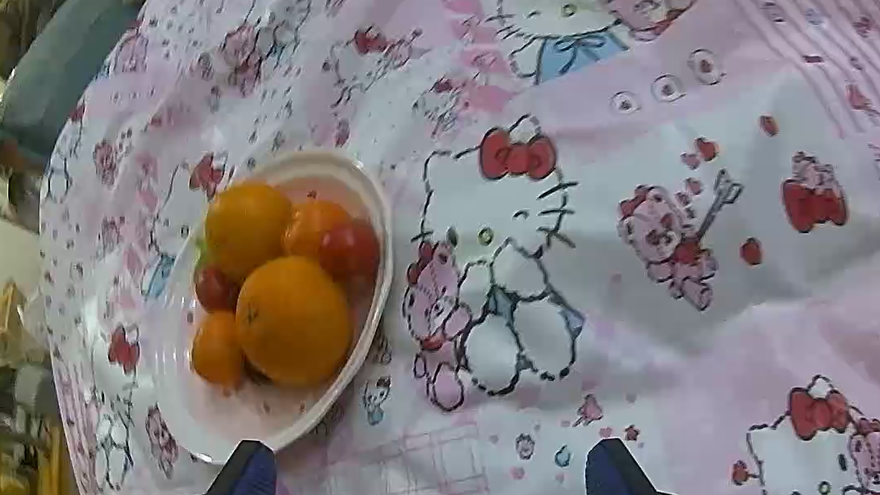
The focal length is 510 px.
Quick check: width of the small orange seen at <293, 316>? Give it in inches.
roughly 2.2 inches

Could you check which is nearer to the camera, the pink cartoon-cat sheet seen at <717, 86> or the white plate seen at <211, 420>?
the pink cartoon-cat sheet

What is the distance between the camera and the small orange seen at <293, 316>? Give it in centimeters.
roughly 22.8 centimeters

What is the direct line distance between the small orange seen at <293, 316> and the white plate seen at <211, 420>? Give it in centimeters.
roughly 11.1 centimeters

